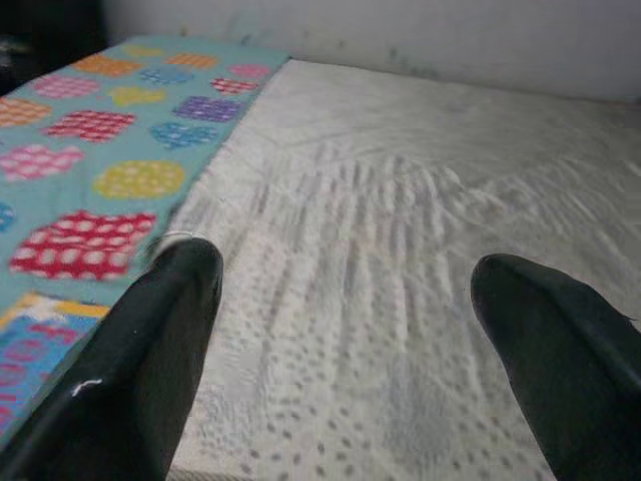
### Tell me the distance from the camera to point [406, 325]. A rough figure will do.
444 mm

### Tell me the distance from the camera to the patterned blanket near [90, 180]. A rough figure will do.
605 mm

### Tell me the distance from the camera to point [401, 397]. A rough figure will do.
372 mm

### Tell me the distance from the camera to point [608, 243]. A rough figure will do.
641 mm

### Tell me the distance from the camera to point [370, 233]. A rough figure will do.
576 mm

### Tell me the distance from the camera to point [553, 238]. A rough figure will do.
627 mm

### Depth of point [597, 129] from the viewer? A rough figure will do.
1121 mm

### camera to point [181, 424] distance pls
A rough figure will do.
79 mm

